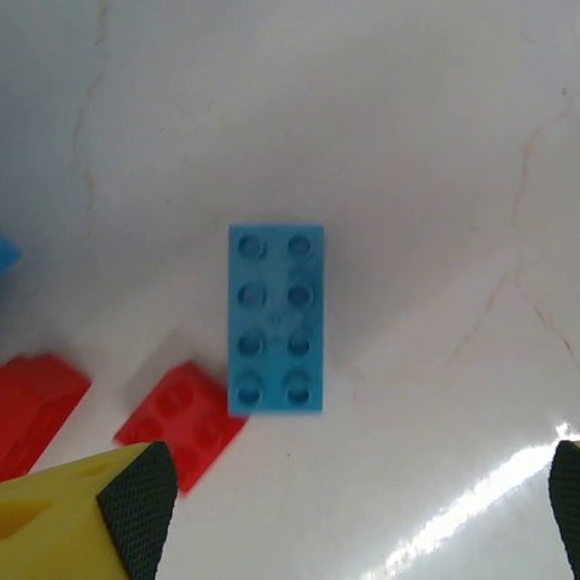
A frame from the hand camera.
Sideways adjustment for the red brick at (181, 421), in inches? Digits only. Positive means left.
+2.3
Sideways adjustment for the blue brick at (276, 319), in inches? Digits only. Positive means left.
+1.1
After a 1 in push forward along its pointing axis, is the end effector still shy of the red brick at (181, 421)?
Yes.
How far ahead of the fingertips, along the gripper's axis, is the blue brick at (276, 319), in inches? Digits only.
2.7
